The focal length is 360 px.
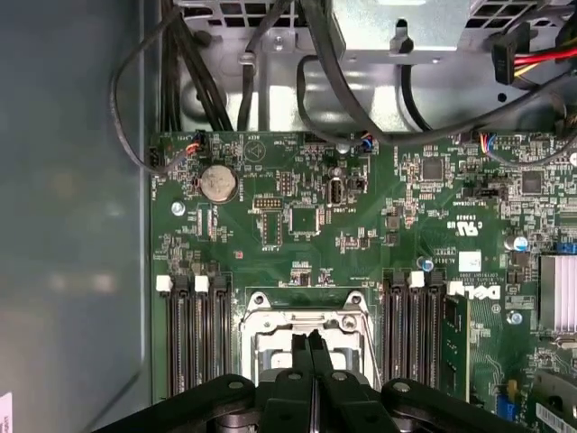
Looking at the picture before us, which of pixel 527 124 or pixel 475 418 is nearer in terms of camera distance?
pixel 475 418

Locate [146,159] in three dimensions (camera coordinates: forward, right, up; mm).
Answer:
(196, -77, 35)

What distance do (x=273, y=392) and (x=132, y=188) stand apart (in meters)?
0.135

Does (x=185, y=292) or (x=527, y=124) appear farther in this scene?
(x=527, y=124)

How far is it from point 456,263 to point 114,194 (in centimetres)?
18.8

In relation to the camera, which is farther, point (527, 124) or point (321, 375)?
point (527, 124)

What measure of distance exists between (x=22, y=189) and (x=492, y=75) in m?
0.247

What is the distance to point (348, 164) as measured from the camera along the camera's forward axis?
0.204m

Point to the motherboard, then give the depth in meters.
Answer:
(360, 262), 0.205 meters

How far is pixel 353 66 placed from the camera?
217 mm

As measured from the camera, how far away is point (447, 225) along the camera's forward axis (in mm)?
205

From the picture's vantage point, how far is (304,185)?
204 mm

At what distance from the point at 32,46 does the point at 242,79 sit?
124mm

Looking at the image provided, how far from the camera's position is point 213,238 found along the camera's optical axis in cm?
20.5

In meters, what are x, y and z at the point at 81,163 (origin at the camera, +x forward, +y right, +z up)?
(0.141, -0.081, 0.024)

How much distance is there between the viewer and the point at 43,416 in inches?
4.63

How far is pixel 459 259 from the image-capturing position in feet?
0.674

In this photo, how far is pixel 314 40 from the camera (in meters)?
0.133
